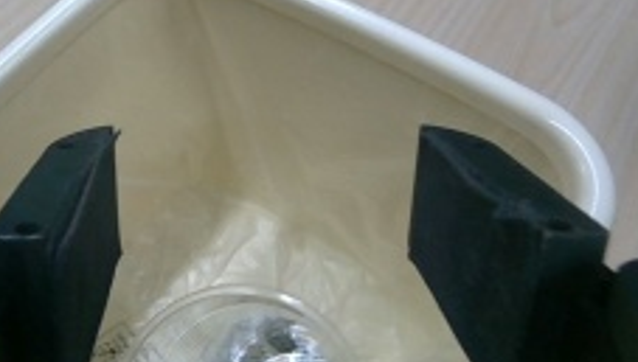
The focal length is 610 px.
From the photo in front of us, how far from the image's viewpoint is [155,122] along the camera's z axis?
0.762 feet

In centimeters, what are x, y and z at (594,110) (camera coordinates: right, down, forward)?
(15.3, -4.1, 37.1)

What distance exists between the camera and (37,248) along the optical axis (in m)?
0.066

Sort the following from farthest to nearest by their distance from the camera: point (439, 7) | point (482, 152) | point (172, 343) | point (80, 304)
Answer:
point (439, 7) → point (172, 343) → point (482, 152) → point (80, 304)

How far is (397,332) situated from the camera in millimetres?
280

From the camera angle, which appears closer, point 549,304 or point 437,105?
point 549,304

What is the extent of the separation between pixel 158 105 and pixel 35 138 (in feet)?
0.200

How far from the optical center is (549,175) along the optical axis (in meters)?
0.175

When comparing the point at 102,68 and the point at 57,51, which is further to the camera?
the point at 102,68

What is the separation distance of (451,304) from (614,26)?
0.367 metres

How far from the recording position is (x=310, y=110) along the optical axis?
0.221 m

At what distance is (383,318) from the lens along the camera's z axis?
283 mm

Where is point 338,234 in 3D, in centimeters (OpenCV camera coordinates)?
(0.8, 2.3, 27.9)

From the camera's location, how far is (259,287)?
0.938 feet

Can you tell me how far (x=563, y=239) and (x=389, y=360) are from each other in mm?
212

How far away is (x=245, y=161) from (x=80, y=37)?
0.369ft

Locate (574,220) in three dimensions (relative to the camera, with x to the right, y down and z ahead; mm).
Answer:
(30, 4, 79)

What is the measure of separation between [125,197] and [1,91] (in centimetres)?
9.3

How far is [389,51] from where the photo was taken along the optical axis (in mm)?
179

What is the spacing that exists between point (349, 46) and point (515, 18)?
25.1cm

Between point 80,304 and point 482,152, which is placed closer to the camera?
point 80,304

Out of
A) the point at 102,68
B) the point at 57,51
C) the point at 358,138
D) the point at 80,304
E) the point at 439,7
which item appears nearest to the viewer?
the point at 80,304

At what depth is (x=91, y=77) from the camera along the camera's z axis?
7.39 inches
